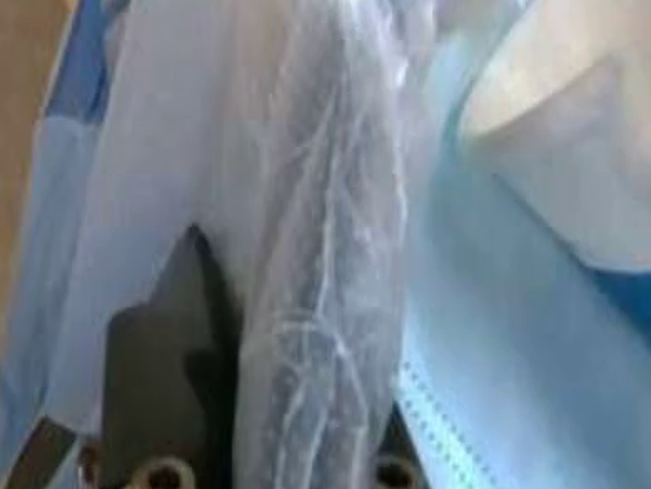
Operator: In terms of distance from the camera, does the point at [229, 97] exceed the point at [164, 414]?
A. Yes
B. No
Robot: A. Yes
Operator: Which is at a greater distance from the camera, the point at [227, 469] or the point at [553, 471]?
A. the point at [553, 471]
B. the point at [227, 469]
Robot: A. the point at [553, 471]
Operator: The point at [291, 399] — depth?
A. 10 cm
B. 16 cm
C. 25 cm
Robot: A. 10 cm
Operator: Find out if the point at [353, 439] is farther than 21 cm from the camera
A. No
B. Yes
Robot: A. No
